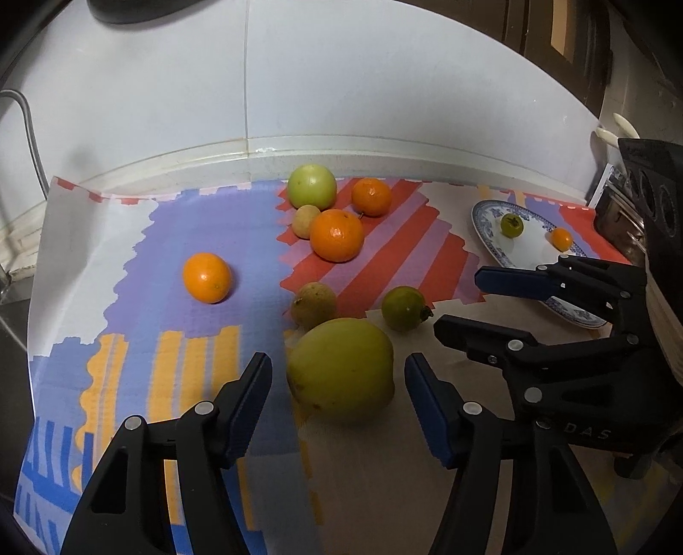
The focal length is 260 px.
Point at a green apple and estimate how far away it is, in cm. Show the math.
Pixel: (312, 186)
Edges: (286, 184), (337, 188)
Apparent span = sqrt((337 - 286)**2 + (188 - 184)**2) = 51 px
True span ~ 4.8 cm
Depth = focal length * true span / apparent span = 260 * 4.8 / 51 = 24.5 cm
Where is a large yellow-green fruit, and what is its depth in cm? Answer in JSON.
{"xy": [342, 369], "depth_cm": 8.9}
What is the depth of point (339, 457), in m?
0.11
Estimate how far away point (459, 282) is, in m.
0.20
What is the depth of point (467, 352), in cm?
10.6
